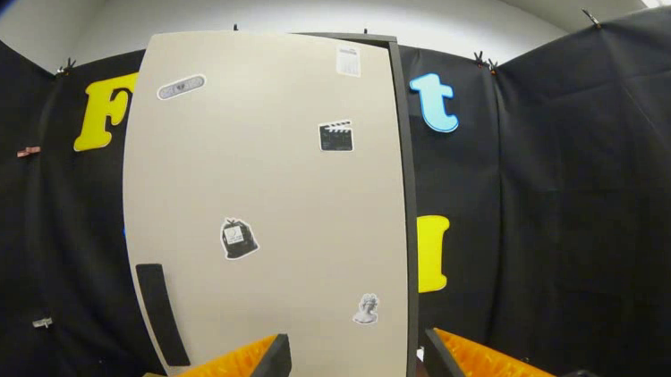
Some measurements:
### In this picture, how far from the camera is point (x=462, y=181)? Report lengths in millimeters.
Somewhere near 959 millimeters.

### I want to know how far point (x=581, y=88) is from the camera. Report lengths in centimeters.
Roughly 65.6 centimeters.

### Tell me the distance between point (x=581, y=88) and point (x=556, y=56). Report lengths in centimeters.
approx 18.3 centimeters

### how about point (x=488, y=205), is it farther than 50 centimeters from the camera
yes

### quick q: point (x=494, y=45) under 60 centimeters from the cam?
no

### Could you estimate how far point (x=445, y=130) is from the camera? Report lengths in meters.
Around 0.957 meters.

